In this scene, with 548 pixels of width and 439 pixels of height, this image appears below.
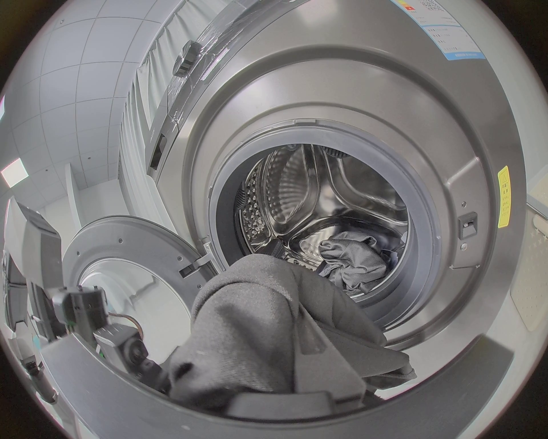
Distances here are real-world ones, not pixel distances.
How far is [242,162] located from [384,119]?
0.149 meters

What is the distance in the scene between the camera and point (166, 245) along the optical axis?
0.248 m

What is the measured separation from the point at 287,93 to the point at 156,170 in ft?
1.152

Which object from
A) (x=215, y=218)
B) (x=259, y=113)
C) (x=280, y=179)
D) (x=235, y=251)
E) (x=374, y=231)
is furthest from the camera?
(x=280, y=179)

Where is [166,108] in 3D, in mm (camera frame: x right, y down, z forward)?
(-196, -201, 191)

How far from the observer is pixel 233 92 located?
5.37 inches

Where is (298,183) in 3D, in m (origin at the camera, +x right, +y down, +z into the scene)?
(0.077, -0.112, 0.458)

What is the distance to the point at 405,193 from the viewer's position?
0.324 ft

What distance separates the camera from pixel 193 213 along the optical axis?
0.919 feet

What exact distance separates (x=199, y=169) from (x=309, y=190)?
316mm

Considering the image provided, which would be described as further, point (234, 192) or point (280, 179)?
point (280, 179)

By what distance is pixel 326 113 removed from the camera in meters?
0.109

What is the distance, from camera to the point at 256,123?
14.5cm

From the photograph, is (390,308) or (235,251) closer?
(390,308)

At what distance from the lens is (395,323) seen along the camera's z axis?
0.467 ft

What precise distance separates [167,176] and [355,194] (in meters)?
0.469

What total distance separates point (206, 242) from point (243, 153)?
21.8cm

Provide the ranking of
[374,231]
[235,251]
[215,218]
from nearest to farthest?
[215,218] < [235,251] < [374,231]

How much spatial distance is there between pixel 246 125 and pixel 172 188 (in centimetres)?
23.6

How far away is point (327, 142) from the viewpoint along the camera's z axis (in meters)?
0.116

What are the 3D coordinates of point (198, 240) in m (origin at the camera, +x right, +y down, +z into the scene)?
(-0.170, 0.048, 0.307)

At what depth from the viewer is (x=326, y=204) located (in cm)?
42.5

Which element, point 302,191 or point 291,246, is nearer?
point 302,191
